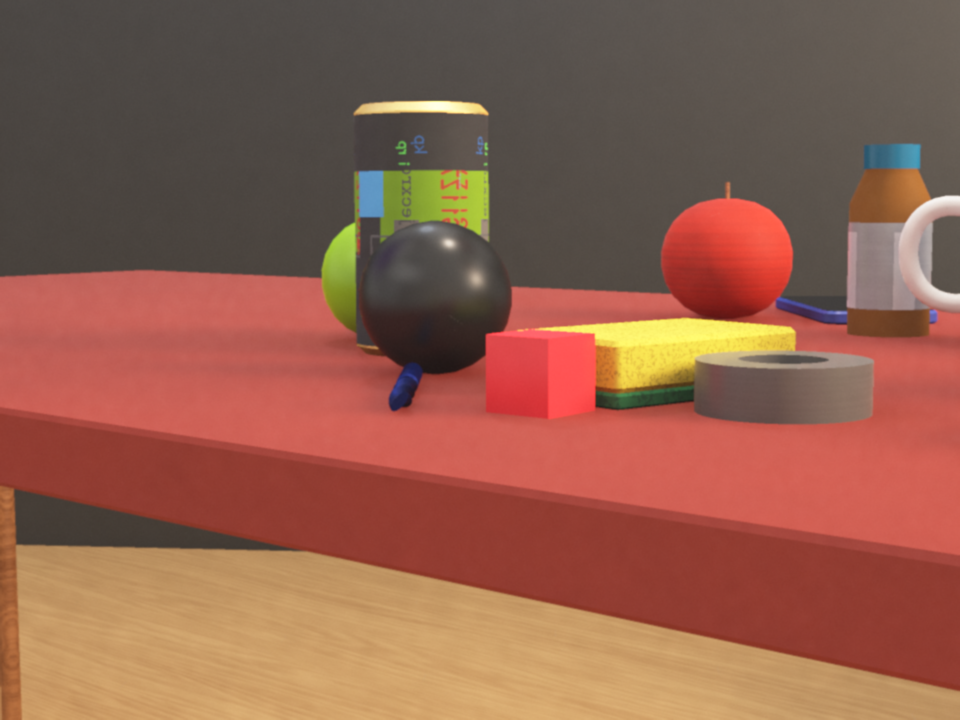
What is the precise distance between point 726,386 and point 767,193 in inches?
116.61

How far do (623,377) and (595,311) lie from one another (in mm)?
490

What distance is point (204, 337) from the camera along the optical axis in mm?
870

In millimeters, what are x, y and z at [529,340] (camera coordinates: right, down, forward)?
(17, -7, 548)

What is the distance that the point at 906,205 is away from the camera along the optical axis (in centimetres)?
84.4

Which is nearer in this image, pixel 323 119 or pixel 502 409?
pixel 502 409

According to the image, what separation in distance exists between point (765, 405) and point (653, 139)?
9.737ft

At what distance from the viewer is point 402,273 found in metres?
0.652

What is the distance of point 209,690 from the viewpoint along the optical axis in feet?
8.565

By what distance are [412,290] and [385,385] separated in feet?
0.135

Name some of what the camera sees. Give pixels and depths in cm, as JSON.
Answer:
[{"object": "ball", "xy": [434, 296], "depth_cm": 64.8}]

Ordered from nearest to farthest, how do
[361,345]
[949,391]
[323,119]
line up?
[949,391], [361,345], [323,119]

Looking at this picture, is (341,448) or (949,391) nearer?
(341,448)

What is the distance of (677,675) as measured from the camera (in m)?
2.682

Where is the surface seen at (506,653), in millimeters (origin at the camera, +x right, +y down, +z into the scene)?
(48, 528, 2815)

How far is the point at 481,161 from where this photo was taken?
2.494 feet

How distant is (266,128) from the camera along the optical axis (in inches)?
139.35

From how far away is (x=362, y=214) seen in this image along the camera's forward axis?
0.760 metres
